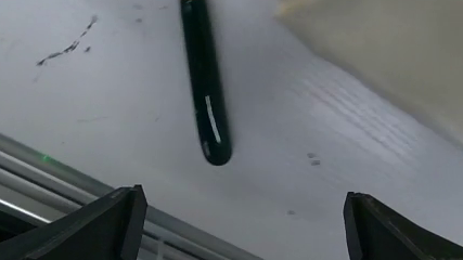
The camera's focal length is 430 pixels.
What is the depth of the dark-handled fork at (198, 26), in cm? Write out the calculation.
True span: about 1.1 cm
Opposite edges: (183, 29), (210, 24)
Span in the image = sqrt((210 - 183)^2 + (29 - 24)^2) = 27 px
Depth = focal length * true span / span in the image = 430 * 1.1 / 27 = 17.5 cm
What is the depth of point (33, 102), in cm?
20.2
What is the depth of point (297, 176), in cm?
22.0
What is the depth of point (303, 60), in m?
0.18
